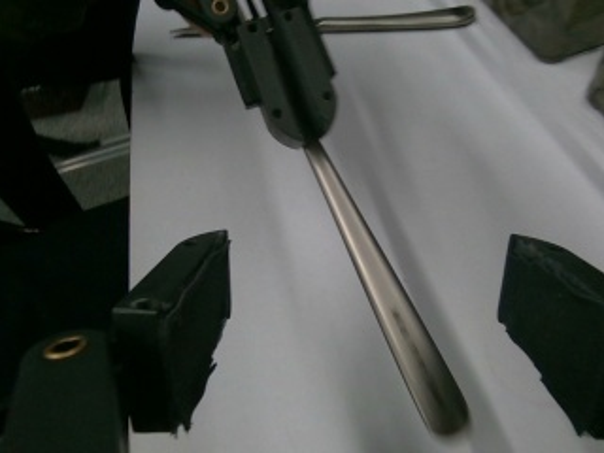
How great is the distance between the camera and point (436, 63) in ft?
0.854

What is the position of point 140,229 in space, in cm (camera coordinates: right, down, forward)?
(-9.1, 0.2, 23.7)

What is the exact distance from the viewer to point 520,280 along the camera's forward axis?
3.57 inches

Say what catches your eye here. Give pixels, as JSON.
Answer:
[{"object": "metal handle", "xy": [378, 274]}]

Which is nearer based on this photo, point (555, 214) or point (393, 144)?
point (555, 214)

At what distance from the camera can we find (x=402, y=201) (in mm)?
210

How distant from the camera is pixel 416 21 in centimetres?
28.1

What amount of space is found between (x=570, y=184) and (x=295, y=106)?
14.6 centimetres

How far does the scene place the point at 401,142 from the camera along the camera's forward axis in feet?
0.759

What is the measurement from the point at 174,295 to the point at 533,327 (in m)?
0.074

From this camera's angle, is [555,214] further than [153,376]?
Yes

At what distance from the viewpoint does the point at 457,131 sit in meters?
0.227

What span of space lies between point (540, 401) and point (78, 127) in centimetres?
120.1

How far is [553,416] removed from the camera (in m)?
0.146

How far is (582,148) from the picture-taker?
0.666 feet

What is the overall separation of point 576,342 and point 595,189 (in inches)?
6.03

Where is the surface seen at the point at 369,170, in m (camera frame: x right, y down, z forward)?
(0.037, -0.031, 0.225)

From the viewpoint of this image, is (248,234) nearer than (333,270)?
No
